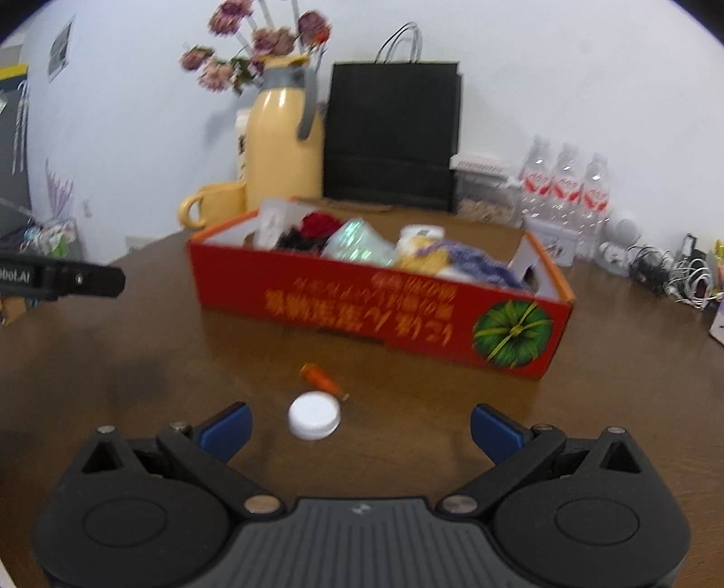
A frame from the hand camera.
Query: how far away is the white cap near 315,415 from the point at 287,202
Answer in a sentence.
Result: The white cap near 315,415 lies at a distance from the point at 287,202 of about 10.2 in.
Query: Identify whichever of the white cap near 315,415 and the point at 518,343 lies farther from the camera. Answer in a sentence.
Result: For the white cap near 315,415 versus the point at 518,343, the deeper object is the point at 518,343.
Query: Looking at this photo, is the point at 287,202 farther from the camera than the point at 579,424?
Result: Yep
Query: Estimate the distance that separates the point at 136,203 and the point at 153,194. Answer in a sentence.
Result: The point at 136,203 and the point at 153,194 sit about 5.1 in from each other.
